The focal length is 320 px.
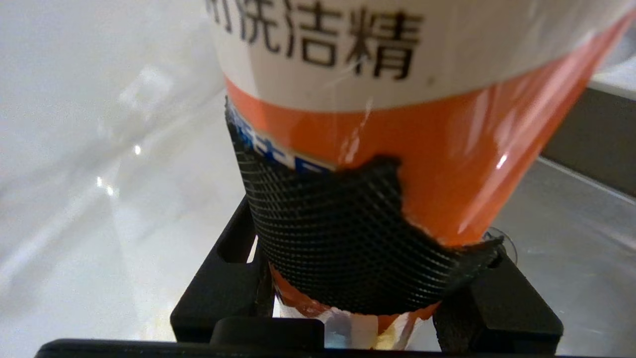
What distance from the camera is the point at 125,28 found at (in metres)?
0.33

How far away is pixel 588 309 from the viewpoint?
51.5 centimetres

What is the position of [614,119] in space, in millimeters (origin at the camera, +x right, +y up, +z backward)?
(452, 96, -488)

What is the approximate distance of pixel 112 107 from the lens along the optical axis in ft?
1.14

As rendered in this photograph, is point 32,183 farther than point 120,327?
No

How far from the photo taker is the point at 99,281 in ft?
1.41

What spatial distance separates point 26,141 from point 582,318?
0.79m

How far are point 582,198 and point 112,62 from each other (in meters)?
0.77

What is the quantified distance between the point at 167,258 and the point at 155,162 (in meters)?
0.16

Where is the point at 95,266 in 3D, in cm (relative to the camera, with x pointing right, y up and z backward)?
(-29.1, -11.0, -41.6)

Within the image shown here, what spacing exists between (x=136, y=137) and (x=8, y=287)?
232 millimetres

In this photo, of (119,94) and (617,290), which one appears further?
(617,290)

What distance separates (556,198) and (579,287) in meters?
0.17

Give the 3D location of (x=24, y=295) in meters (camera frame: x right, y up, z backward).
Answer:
(-0.356, -0.137, -0.386)

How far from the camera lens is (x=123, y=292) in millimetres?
459

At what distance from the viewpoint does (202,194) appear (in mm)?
449

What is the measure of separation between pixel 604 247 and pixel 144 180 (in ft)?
2.39

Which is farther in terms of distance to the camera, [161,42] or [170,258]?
[170,258]

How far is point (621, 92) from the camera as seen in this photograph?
1.511 ft

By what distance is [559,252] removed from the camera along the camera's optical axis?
570mm

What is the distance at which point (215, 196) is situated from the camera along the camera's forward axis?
464 mm
